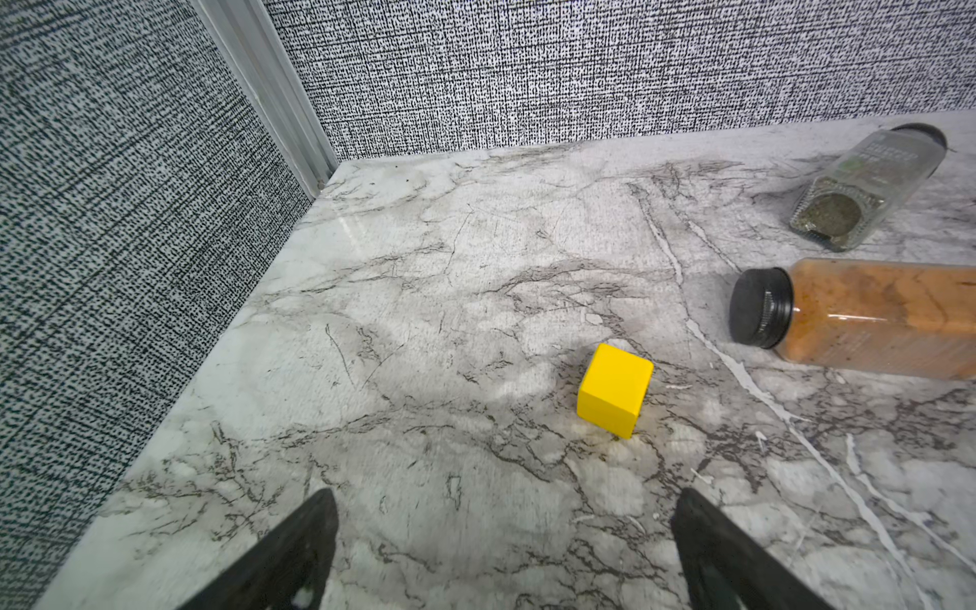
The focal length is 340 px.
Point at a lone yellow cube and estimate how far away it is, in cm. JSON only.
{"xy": [616, 390], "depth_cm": 16.7}
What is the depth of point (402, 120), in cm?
40.3
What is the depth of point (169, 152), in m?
0.288
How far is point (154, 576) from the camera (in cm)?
16.9
